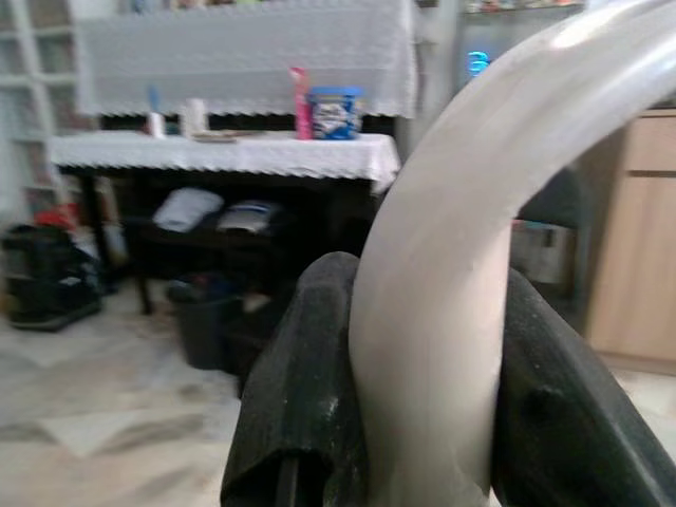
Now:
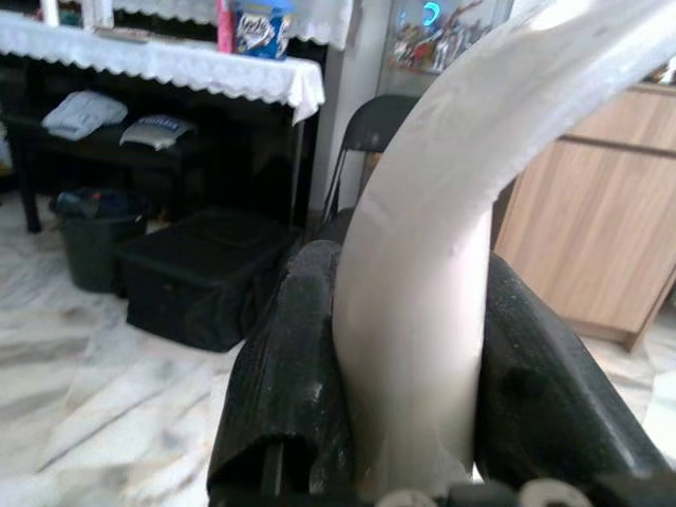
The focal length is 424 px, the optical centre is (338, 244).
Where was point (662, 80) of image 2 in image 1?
out of view
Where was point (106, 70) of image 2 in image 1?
[206, 169]
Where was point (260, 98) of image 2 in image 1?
[340, 176]
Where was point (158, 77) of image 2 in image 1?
[250, 169]
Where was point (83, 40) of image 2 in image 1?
[185, 147]
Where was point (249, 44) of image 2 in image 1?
[325, 129]
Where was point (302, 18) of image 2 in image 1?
[370, 98]
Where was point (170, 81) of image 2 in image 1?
[260, 172]
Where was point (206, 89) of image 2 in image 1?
[292, 174]
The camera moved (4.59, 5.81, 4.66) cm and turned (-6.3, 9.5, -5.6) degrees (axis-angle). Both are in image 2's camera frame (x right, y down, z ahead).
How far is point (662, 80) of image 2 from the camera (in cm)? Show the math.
Match in image 1: out of view, so can't triangulate
Depth by eye ~ 121.3 cm
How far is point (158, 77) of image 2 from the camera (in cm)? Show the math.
Match in image 1: (250, 169)
Lens distortion: small
Without the rotation = (250, 169) rotated by (6.3, -9.5, 5.6) degrees = (181, 102)
Parallax in y = 102 - 77 = 25 px
Pixels from centre = 102 - 244 = -142 px
Depth = (focal length * move down - pixels from centre * move ahead) / parallax = (424 * 5.81 - (-142) * 4.66) / 25 = (2463.44 - (-661.72)) / 25 = 3125.16 / 25 = 125.0 cm
